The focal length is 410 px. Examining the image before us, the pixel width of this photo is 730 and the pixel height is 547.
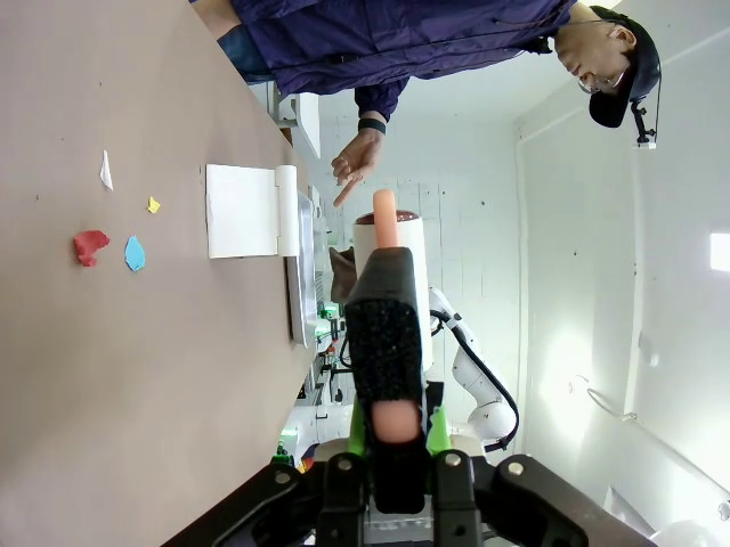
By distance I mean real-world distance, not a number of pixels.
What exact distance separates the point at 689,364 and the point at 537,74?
2549 mm

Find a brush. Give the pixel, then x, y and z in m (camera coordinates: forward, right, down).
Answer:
(386, 332), at (0.091, 0.005, 0.012)

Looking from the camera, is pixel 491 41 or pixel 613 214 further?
pixel 613 214

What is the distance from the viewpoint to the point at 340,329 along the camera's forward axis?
2557mm

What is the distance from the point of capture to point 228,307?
48.5cm

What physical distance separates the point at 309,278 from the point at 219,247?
2.402 ft

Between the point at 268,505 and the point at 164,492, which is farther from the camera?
the point at 164,492

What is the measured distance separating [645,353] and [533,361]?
1806 millimetres

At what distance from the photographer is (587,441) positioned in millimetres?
2743

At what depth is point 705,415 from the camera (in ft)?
5.087

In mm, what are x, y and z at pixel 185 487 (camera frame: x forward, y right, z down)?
(310, -158, 183)

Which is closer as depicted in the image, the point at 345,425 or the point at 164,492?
the point at 164,492

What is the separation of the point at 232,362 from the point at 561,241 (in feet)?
11.067

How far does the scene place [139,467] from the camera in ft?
0.803

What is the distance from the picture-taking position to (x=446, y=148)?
162.66 inches

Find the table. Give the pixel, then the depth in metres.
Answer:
[92, 399], 0.204 metres

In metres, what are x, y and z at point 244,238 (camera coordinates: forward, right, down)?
(0.448, -0.135, -0.046)

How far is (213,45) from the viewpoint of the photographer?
419mm

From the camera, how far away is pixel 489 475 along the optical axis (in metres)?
0.092
